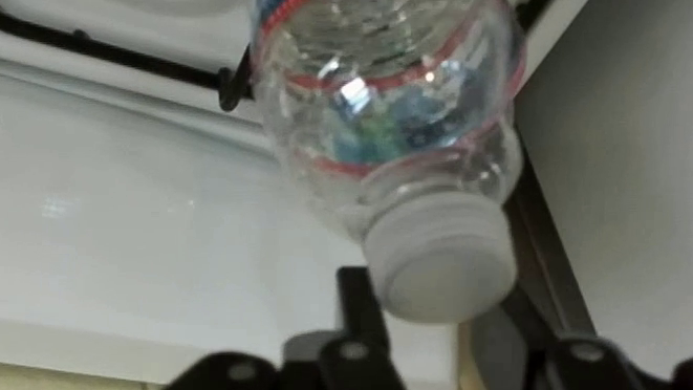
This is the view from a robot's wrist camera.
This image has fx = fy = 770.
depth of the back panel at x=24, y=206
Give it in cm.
about 29.7 centimeters
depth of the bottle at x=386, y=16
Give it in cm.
about 16.6 centimeters
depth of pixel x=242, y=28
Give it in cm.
about 33.2 centimeters
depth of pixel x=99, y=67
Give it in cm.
about 32.7 centimeters
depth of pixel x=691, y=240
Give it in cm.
about 33.5 centimeters
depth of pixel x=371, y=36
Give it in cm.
about 16.5 centimeters
